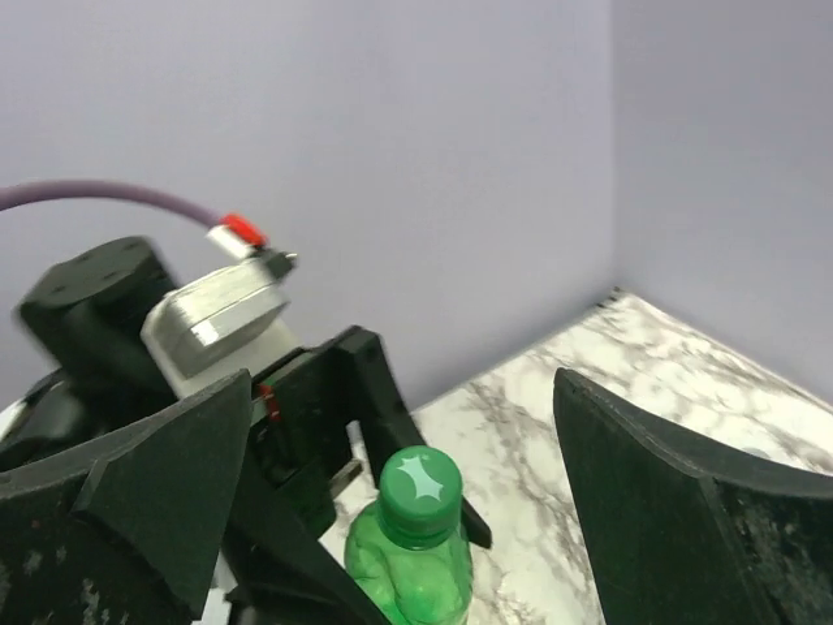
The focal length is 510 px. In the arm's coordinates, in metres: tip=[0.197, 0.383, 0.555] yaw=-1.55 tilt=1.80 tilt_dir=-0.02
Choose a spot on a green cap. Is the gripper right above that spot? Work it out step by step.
Green cap: at (421, 485)
Spot straight below the gripper: (434, 493)
Error right in the picture ≈ -0.005 m
Error up in the picture ≈ 0.003 m
Picture right, in the arm's axes = (cos(yaw), sin(yaw)) = (cos(-1.55), sin(-1.55)) = (0.021, -1.000)
Picture up, in the arm's axes = (-sin(yaw), cos(yaw)) = (1.000, 0.021)
Move = error right × picture right + error up × picture up = -0.005 × (0.021, -1.000) + 0.003 × (1.000, 0.021) = (0.003, 0.005) m
New position = tip + move = (0.197, 0.383) + (0.003, 0.005) = (0.200, 0.388) m
Distance to move = √(0.003² + 0.005²) = 0.006 m
Lined up (within 0.02 m)? 0.006 < 0.02, so yes
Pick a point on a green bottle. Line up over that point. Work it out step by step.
Green bottle: at (406, 550)
Spot straight below the gripper: (434, 493)
Error right in the picture ≈ -0.017 m
Error up in the picture ≈ -0.003 m
Picture right, in the arm's axes = (cos(yaw), sin(yaw)) = (cos(-1.55), sin(-1.55)) = (0.021, -1.000)
Picture up, in the arm's axes = (-sin(yaw), cos(yaw)) = (1.000, 0.021)
Move = error right × picture right + error up × picture up = -0.017 × (0.021, -1.000) + (-0.003) × (1.000, 0.021) = (-0.003, 0.017) m
New position = tip + move = (0.197, 0.383) + (-0.003, 0.017) = (0.194, 0.400) m
Distance to move = √((-0.003)² + 0.017²) = 0.017 m
Lined up to begin with (within 0.02 m)? 0.017 < 0.02, so yes
